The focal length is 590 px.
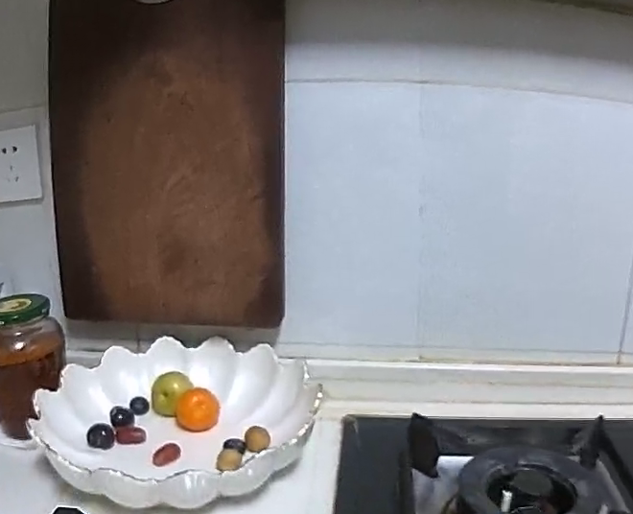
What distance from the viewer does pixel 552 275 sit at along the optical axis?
63.3cm

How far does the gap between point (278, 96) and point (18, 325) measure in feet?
1.152

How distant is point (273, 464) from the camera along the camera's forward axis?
0.460m

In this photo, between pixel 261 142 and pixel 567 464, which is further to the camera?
pixel 261 142

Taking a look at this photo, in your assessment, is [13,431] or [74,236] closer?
[13,431]

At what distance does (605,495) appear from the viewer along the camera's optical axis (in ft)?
1.312

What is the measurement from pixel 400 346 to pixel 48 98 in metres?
0.507

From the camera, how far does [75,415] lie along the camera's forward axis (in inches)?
22.10

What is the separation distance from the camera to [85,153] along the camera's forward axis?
2.026ft

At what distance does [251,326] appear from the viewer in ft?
2.108

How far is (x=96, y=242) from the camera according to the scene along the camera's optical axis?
2.100ft

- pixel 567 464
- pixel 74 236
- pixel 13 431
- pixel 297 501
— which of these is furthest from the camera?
pixel 74 236

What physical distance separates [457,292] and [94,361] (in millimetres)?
445

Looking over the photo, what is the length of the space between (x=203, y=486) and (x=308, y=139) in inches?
14.54

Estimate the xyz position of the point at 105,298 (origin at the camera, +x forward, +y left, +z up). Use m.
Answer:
(0.654, 0.244, -0.044)

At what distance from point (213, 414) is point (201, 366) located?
88 millimetres

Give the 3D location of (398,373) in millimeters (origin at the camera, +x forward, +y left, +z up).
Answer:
(663, -94, -132)

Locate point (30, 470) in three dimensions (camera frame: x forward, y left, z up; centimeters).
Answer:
(51.6, 28.9, -20.6)

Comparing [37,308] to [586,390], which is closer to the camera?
[37,308]

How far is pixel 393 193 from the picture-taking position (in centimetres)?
63.0

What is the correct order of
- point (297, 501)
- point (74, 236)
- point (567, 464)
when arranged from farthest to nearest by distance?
point (74, 236) → point (297, 501) → point (567, 464)

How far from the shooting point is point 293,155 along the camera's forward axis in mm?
629

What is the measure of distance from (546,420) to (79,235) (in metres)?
0.565
